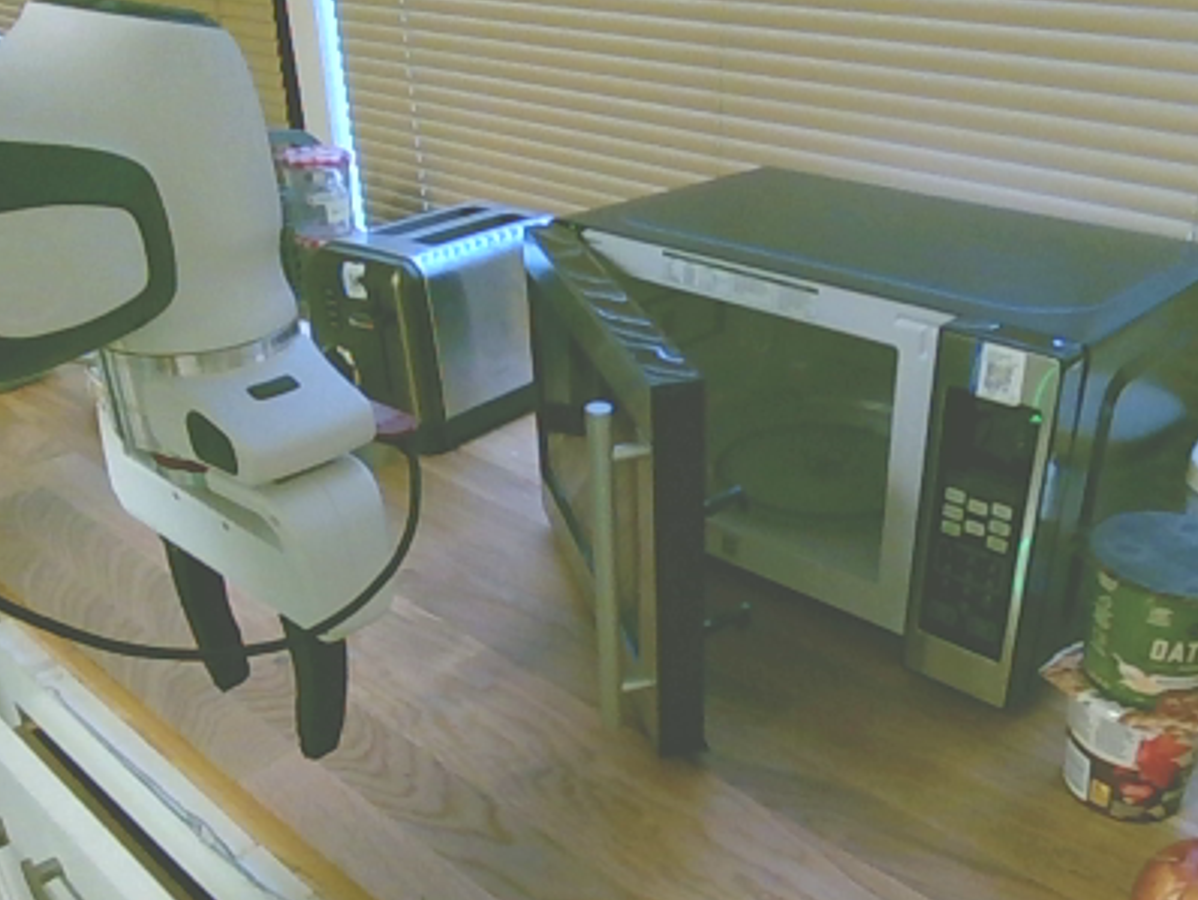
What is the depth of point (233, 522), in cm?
53.7
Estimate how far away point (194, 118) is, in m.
0.451
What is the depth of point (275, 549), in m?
0.519
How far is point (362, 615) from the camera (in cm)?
52.2
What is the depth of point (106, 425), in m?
0.593
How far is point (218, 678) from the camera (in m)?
0.645
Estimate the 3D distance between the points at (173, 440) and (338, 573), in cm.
8.8
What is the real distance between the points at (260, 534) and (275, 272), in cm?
11.4
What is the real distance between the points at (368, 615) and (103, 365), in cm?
15.2
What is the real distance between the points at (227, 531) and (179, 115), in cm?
18.3
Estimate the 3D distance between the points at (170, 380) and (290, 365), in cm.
4.9
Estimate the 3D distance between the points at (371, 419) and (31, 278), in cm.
13.9
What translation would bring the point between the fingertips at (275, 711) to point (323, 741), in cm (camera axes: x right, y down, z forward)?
3.6, 1.1, -3.2
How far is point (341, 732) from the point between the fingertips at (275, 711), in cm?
5.0
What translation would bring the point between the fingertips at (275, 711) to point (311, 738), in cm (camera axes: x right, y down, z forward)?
3.2, 0.9, -4.1
